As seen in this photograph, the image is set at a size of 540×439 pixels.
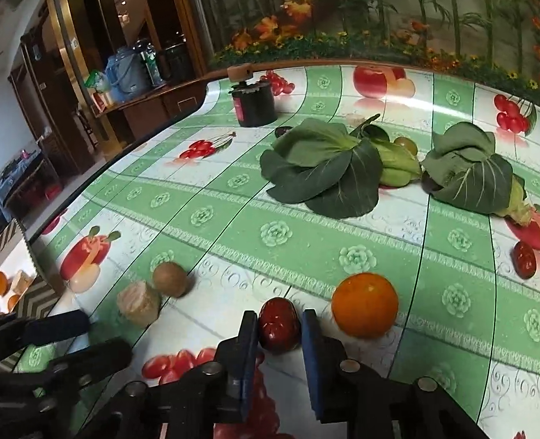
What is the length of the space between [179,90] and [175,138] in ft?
3.447

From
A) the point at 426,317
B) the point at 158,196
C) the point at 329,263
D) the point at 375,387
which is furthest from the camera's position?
the point at 158,196

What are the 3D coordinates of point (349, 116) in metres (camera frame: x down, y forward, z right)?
(-0.147, 0.321, 0.109)

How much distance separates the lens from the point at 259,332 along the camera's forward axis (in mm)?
111

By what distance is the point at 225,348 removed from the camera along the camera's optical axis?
0.086 metres

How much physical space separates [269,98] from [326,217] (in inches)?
8.93

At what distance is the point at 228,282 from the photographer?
153 mm

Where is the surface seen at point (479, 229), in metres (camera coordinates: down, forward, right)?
(0.001, 0.147, 0.162)

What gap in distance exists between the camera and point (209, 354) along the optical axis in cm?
11.9

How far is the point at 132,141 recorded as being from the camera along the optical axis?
184.7 centimetres

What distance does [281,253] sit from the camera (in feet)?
0.534

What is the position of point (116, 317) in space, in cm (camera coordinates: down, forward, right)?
(6.6, 14.7, -11.2)

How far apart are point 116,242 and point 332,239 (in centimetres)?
19.5

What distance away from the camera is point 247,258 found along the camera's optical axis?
166mm

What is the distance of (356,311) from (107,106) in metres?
2.078

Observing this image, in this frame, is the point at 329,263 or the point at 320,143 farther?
the point at 320,143

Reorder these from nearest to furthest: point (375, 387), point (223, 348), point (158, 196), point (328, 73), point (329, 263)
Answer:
point (375, 387) < point (223, 348) < point (329, 263) < point (158, 196) < point (328, 73)

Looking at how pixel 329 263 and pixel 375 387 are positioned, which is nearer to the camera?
pixel 375 387

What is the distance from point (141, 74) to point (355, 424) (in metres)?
1.733

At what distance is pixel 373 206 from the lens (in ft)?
0.600

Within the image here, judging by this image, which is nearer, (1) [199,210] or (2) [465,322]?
(2) [465,322]

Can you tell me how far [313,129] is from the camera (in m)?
0.203

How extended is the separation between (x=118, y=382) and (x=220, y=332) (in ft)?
0.249
